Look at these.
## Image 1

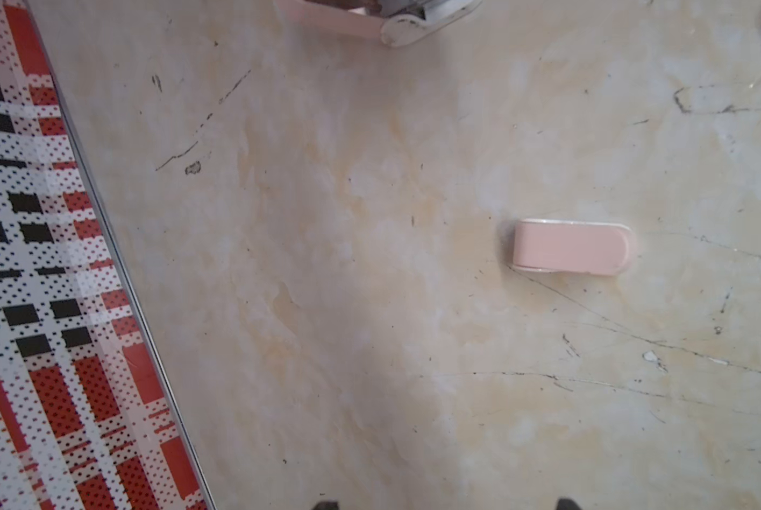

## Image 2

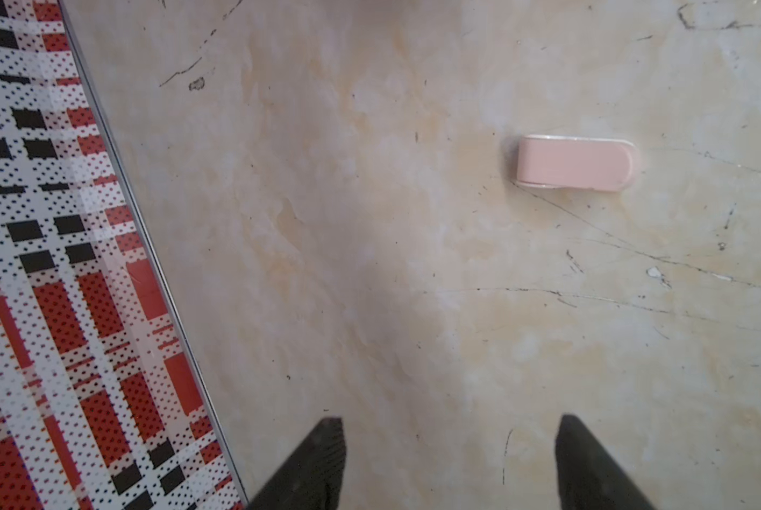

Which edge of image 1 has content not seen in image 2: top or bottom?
top
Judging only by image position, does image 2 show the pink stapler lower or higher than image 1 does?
higher
